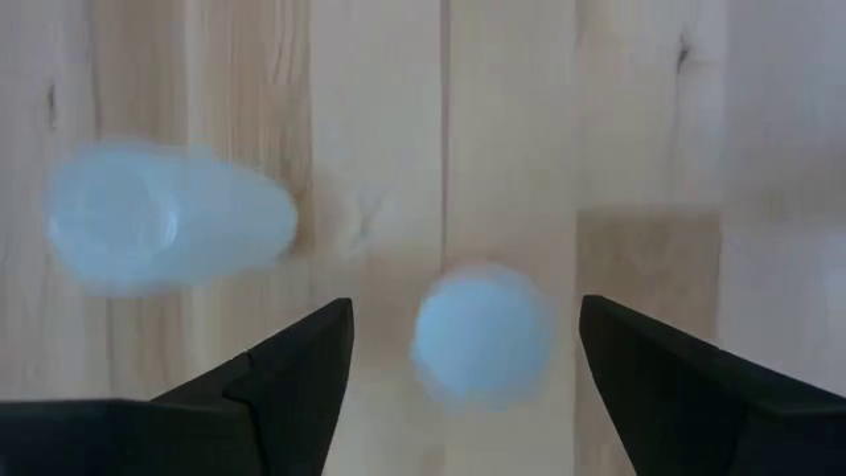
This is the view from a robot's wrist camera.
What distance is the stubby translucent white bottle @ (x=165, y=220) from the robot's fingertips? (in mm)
71
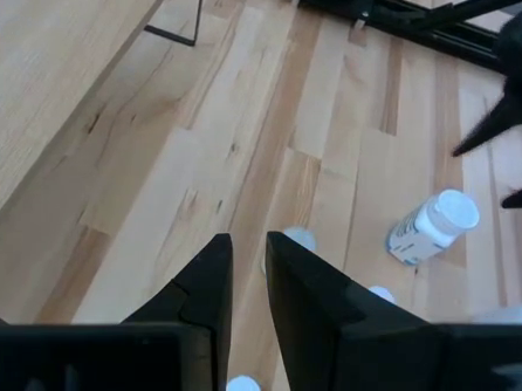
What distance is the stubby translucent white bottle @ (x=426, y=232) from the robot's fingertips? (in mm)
303
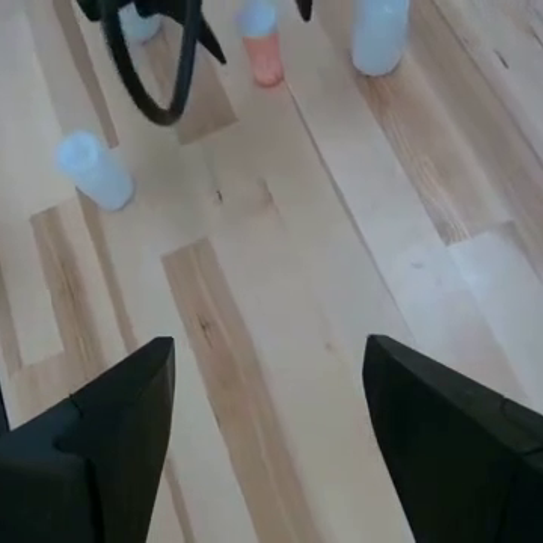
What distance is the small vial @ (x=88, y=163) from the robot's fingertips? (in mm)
241
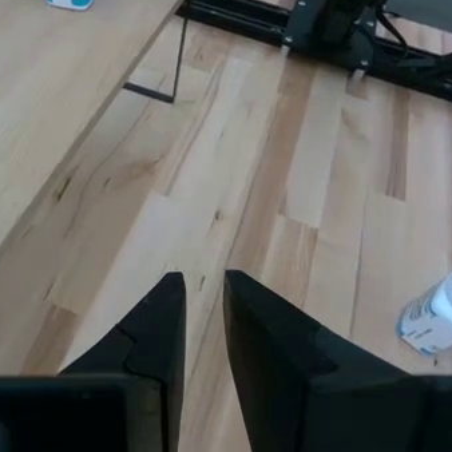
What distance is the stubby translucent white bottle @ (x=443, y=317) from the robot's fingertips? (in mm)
318
